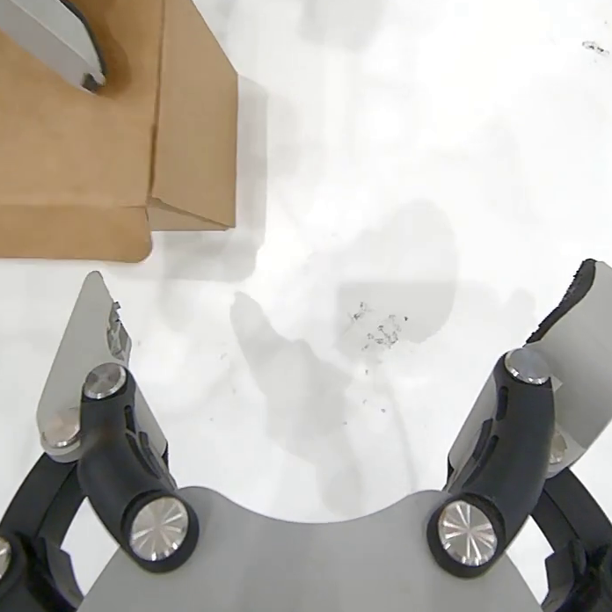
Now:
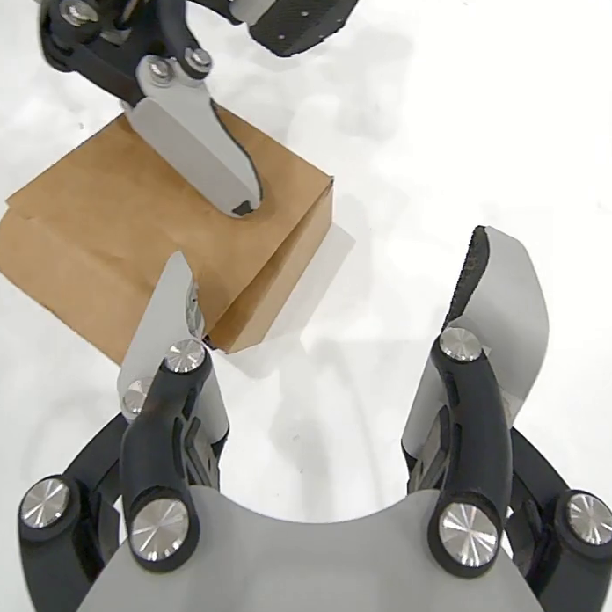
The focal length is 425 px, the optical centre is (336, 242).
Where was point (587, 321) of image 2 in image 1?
[554, 183]
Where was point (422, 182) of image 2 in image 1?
[343, 51]
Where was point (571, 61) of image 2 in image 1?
out of view
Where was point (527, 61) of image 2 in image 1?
out of view
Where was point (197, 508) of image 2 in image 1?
on the gripper
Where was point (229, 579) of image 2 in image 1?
on the gripper
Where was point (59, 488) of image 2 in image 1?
on the gripper
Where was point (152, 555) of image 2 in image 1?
on the gripper
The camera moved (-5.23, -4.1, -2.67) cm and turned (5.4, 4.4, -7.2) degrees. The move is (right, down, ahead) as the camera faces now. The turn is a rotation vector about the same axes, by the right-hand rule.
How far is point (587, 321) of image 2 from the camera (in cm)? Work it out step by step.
Same point in image 1: (554, 183)
Lens distortion: too large to triangulate
Depth by eye ≈ 23.1 cm
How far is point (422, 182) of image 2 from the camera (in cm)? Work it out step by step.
Same point in image 1: (343, 51)
Lens distortion: small
Without the rotation = (343, 51) rotated by (-5.4, -4.4, 7.2) degrees = (331, 98)
Shift in x = 331 - 422 = -91 px
Pixels from centre = 331 - 336 = -5 px
Depth = (focal length · move right - pixels from centre · move ahead) / shift = (425 · (-5.23) - (-5) · (-2.67)) / (-91) = (-2222.75 - 13.35) / (-91) = -2236.1 / (-91) = 24.6 cm
